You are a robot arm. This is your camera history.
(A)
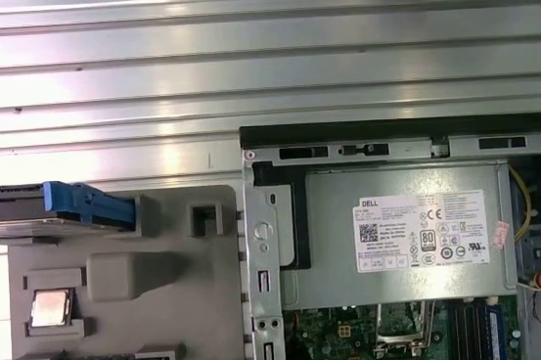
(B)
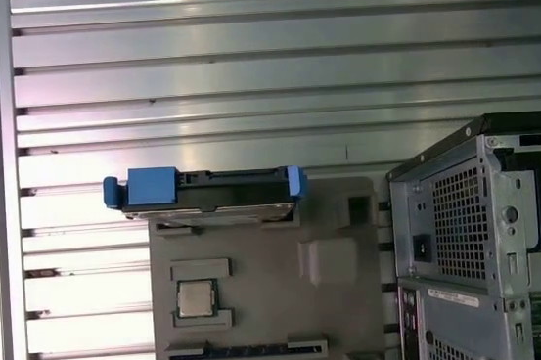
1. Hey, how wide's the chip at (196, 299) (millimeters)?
about 36 millimetres
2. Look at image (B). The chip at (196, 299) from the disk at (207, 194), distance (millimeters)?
about 161 millimetres
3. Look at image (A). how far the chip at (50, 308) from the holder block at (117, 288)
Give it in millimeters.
about 172 millimetres
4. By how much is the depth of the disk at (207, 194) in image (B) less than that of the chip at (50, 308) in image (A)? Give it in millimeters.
131 millimetres
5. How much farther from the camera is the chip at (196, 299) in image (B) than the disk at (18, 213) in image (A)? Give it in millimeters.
137 millimetres
